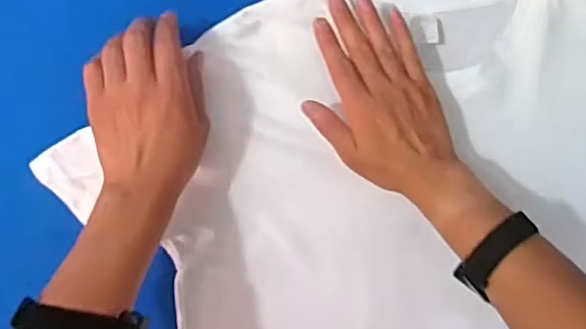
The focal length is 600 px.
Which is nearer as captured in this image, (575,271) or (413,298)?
(575,271)

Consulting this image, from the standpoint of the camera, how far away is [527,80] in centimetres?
57.5

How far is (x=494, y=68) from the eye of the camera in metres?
0.57

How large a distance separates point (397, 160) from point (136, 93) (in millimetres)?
220

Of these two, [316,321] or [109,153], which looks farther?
[316,321]

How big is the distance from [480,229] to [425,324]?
0.16 m

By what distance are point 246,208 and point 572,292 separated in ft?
0.99

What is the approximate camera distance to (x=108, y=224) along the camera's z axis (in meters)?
0.48

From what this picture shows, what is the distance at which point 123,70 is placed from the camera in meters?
0.49

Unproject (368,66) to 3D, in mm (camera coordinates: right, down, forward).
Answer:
(66, -86, 515)

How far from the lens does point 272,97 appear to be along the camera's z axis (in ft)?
1.86

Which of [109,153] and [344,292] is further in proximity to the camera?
[344,292]

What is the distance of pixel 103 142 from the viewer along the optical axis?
20.08 inches

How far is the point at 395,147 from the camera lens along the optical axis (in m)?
0.51

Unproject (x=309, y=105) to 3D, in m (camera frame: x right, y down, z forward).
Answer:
(0.015, -0.052, 0.528)

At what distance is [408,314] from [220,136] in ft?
0.83

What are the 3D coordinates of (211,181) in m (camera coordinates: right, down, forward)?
(-0.075, 0.016, 0.582)

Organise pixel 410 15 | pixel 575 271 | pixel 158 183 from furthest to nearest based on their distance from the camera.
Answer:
1. pixel 410 15
2. pixel 158 183
3. pixel 575 271

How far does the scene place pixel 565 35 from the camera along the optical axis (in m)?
0.56

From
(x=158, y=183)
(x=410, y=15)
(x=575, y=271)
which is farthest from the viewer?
(x=410, y=15)

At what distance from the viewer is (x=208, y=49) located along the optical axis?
559mm

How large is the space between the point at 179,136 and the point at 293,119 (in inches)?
4.61

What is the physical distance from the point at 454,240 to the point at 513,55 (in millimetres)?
208
